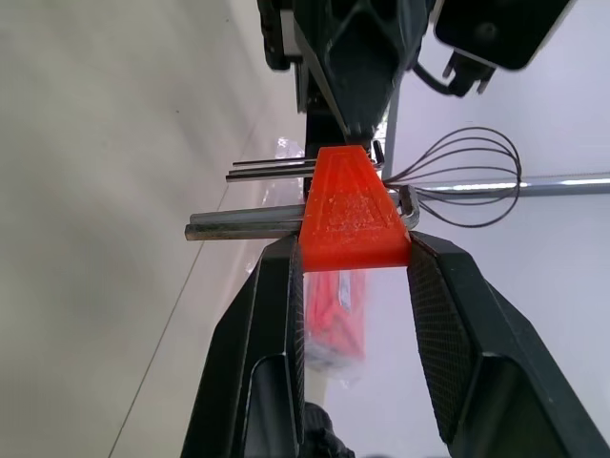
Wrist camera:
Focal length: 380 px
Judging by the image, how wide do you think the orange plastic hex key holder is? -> ~24 millimeters
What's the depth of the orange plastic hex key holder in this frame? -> ~96 millimeters
